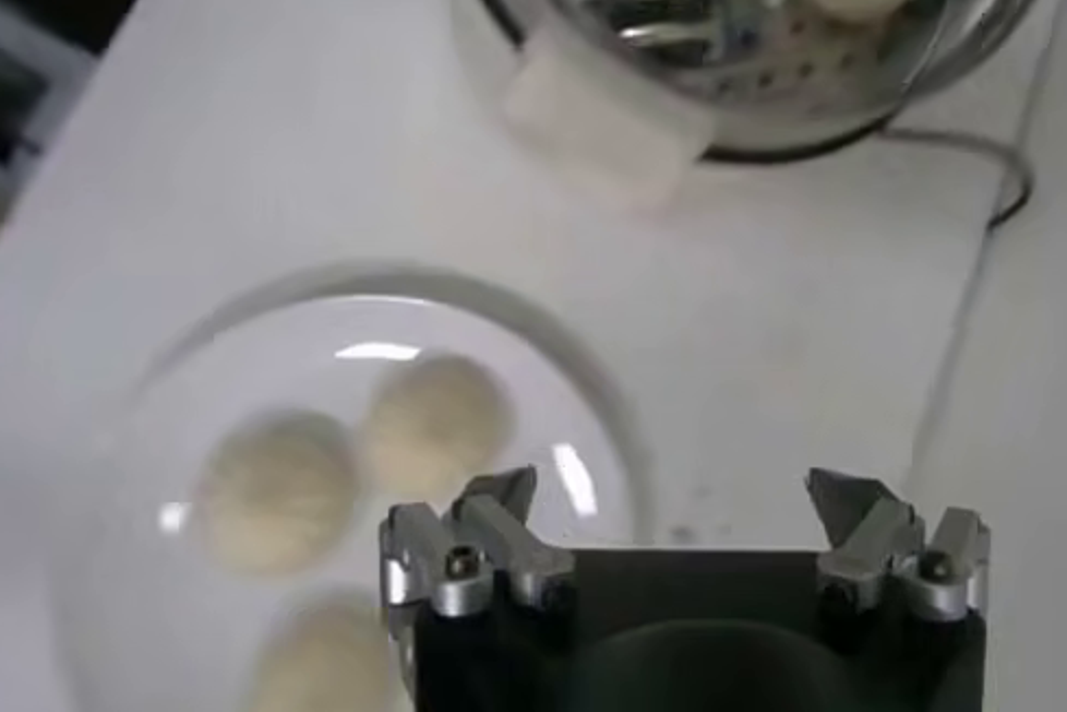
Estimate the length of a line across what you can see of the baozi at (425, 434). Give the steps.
Real size ≈ 9.1 cm
Edge pixels: (377, 483), (488, 372)
Apparent size = √((488 - 377)² + (483 - 372)²) = 157 px
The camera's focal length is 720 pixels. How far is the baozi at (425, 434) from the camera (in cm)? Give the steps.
Distance from the camera = focal length × real size / apparent size = 720 × 9.1 / 157 = 41.7 cm
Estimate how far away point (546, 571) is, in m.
0.15
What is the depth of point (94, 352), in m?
0.40
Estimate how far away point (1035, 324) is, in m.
0.53
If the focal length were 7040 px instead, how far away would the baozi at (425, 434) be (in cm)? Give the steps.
Distance from the camera = focal length × real size / apparent size = 7040 × 9.1 / 157 = 408.1 cm
